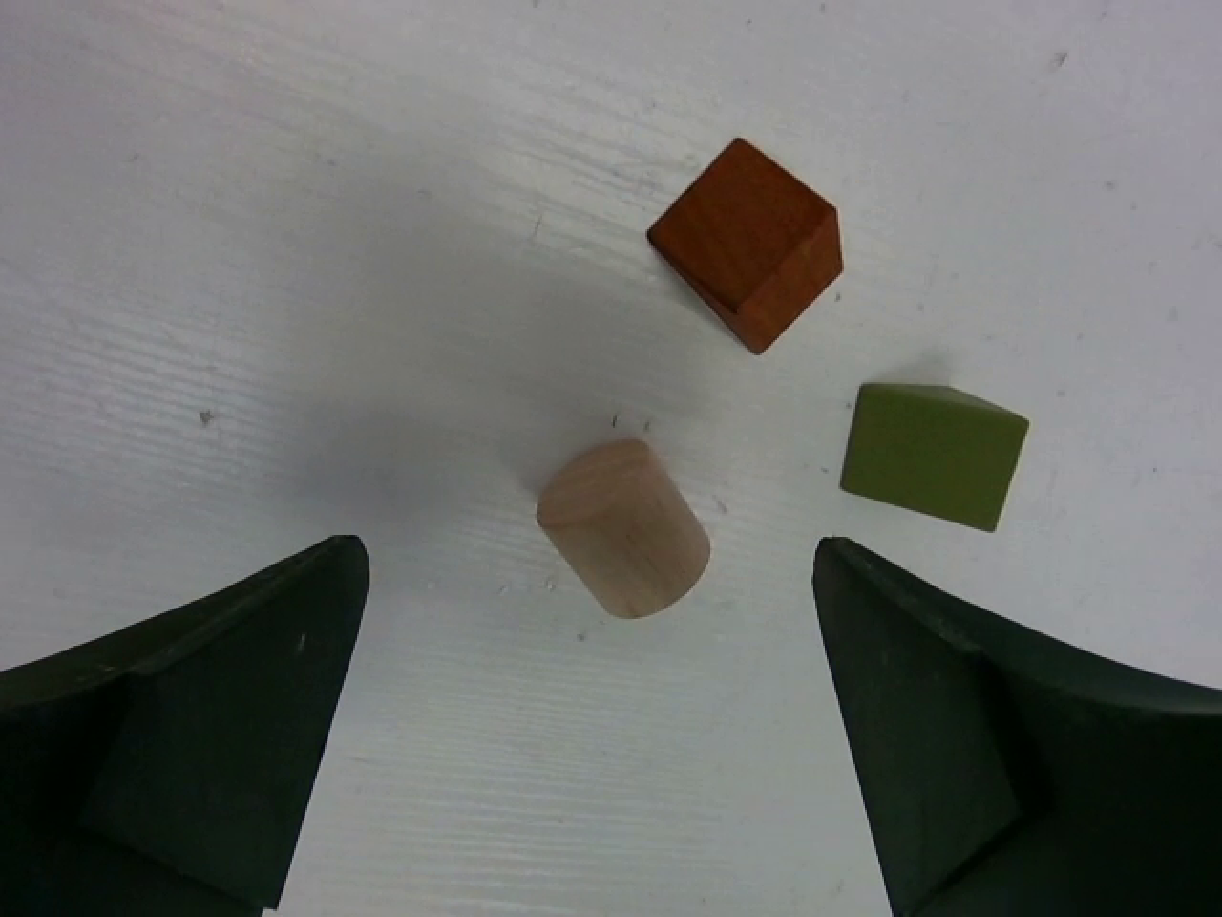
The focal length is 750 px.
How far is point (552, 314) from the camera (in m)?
0.161
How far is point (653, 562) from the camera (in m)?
0.156
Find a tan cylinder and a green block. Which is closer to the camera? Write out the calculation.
Tan cylinder: at (613, 514), depth ≈ 15.0 cm
Green block: at (936, 449), depth ≈ 17.8 cm
Compare the depths: 15.0 < 17.8
Closer to the camera: tan cylinder
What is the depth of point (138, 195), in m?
0.136
